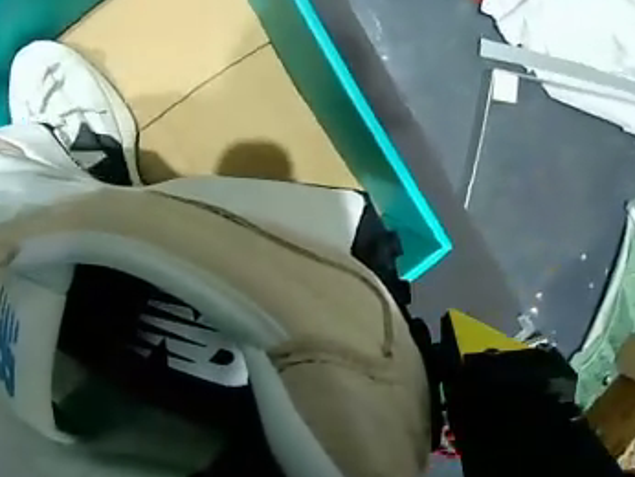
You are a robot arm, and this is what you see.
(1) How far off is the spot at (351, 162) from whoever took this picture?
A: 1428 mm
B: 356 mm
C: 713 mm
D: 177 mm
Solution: B: 356 mm
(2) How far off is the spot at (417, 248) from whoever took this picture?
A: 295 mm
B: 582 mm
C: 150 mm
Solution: A: 295 mm
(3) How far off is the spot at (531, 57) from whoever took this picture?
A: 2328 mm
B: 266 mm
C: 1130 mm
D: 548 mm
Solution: C: 1130 mm
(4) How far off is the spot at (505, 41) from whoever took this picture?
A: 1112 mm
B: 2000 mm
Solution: A: 1112 mm
